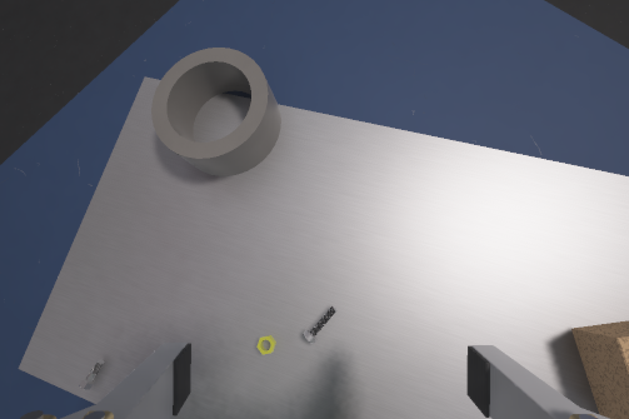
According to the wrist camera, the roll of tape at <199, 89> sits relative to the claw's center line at 171 millimetres up.
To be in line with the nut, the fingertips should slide 45 millimetres to the left.
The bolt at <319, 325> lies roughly 144 millimetres from the fingertips.
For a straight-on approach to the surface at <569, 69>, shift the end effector 223 millimetres to the right and 180 millimetres up.
